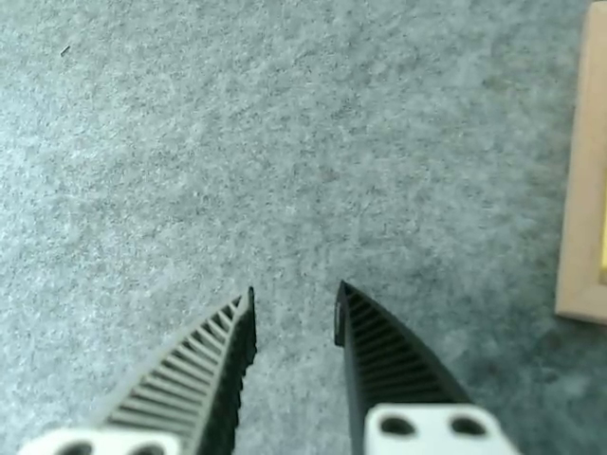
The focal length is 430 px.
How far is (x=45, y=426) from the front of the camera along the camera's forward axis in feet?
0.621

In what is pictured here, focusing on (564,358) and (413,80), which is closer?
(564,358)

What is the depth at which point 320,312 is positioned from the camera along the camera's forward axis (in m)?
0.163

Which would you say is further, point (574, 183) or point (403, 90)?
point (403, 90)

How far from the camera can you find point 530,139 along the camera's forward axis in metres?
0.156

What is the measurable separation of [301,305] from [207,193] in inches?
2.84

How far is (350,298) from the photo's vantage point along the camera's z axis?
122mm

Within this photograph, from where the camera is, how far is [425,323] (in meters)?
0.148

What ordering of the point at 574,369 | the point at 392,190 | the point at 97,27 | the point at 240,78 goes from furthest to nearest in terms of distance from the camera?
the point at 97,27, the point at 240,78, the point at 392,190, the point at 574,369

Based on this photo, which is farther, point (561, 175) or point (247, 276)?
point (247, 276)

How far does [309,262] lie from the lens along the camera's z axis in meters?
0.171

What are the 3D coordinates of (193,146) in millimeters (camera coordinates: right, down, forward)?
(-54, -41, 211)

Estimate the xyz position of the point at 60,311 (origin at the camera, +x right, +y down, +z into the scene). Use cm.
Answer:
(-11.7, 3.9, 20.8)

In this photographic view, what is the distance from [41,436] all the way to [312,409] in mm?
127

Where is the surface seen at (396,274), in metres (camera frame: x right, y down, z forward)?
(0.035, 0.016, 0.157)

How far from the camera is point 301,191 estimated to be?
183 mm

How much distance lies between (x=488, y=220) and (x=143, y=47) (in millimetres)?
213

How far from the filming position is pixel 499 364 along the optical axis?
0.136m

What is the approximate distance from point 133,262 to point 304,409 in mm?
106

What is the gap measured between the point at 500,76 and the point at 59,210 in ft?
0.731

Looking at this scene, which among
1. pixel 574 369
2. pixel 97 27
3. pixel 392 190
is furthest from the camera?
pixel 97 27

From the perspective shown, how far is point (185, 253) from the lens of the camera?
0.634ft

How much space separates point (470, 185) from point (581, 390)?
7.4cm
